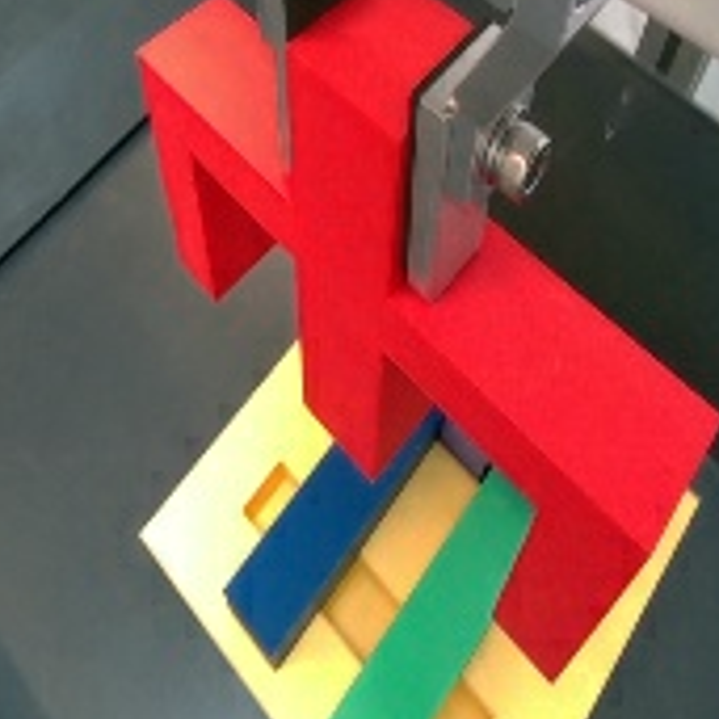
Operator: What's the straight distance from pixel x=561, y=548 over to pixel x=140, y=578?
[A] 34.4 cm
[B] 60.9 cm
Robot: A
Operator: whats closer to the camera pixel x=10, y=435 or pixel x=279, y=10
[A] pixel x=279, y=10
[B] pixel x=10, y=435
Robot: A
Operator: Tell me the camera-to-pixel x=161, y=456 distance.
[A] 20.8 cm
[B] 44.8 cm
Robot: B
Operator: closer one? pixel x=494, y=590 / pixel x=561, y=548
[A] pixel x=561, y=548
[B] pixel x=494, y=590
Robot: A
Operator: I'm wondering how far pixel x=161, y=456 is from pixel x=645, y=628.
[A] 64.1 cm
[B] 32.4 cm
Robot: B
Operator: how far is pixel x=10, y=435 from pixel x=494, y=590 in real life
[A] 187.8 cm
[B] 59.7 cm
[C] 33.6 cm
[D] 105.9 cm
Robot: C
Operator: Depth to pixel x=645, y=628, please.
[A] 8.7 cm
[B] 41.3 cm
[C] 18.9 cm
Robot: B
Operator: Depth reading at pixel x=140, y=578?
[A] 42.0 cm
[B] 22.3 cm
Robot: A
